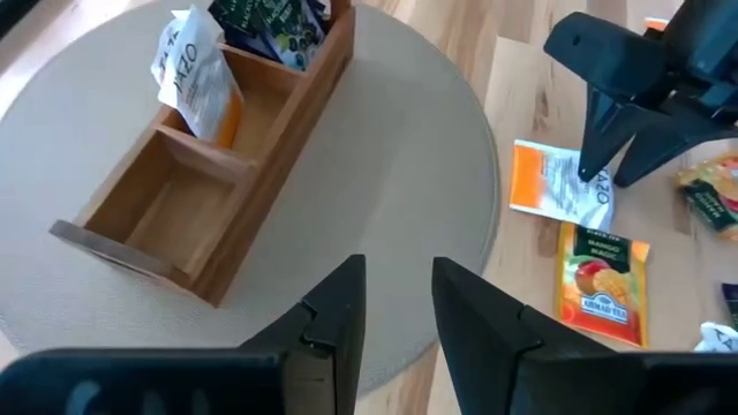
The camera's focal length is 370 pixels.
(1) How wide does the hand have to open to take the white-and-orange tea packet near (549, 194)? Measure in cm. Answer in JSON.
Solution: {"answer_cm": 8}
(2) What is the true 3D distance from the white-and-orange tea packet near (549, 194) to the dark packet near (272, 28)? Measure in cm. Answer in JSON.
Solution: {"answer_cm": 24}
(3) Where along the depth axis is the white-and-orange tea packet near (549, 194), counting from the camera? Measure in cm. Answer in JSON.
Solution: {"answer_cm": 29}
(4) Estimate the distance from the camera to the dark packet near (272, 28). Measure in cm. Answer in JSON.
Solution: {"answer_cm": 26}
